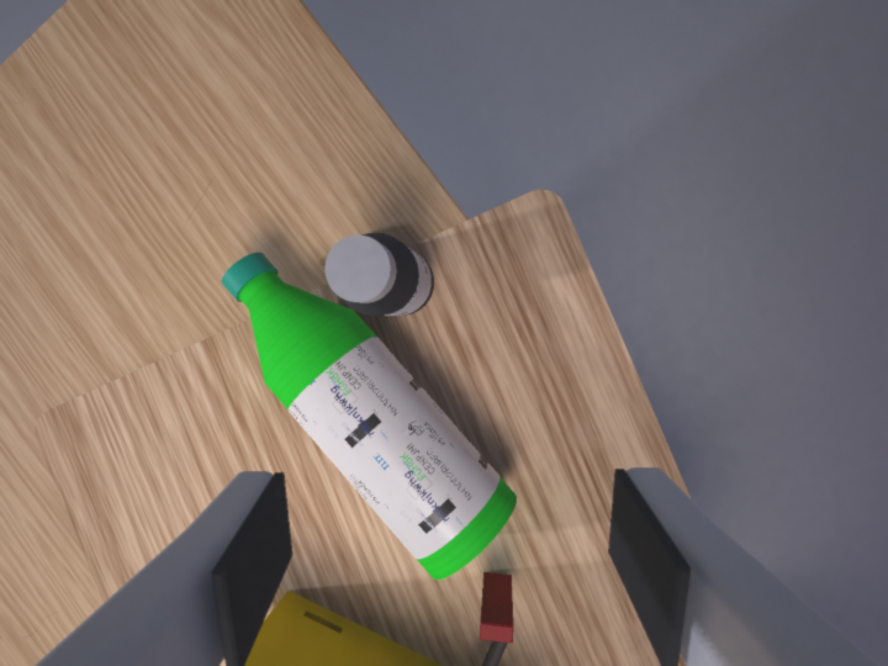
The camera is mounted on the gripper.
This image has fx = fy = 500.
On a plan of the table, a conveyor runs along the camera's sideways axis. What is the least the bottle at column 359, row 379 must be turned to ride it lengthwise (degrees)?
48 degrees

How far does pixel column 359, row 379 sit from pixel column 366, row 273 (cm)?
6.8 centimeters

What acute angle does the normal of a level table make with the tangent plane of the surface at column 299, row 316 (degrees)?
50 degrees

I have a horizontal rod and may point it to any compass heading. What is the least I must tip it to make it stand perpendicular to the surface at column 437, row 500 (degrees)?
76 degrees

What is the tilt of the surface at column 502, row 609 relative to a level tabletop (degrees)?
90 degrees

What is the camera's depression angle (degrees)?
83 degrees

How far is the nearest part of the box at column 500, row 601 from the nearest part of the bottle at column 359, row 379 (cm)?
3.2 centimeters

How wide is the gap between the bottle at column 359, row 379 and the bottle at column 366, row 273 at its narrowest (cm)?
0.8 centimeters

